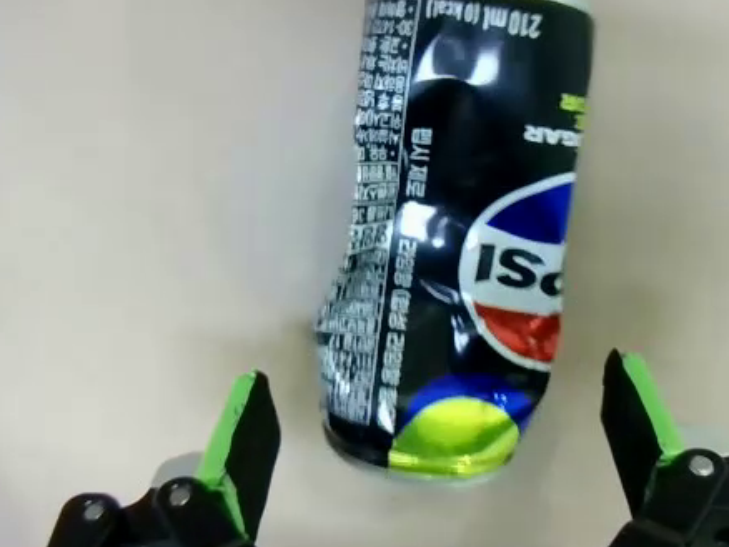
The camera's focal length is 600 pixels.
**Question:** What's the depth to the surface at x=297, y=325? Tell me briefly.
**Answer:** Close to 6.8 inches.

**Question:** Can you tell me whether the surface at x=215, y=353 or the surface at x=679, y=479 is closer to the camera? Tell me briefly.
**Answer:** It looks like the surface at x=679, y=479 is nearer.

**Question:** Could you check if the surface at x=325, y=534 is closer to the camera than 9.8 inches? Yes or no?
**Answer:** yes

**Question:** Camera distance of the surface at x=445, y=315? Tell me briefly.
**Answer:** Looks like 4.7 inches.

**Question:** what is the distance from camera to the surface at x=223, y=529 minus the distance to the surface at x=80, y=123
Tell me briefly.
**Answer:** Just about -2.7 inches.

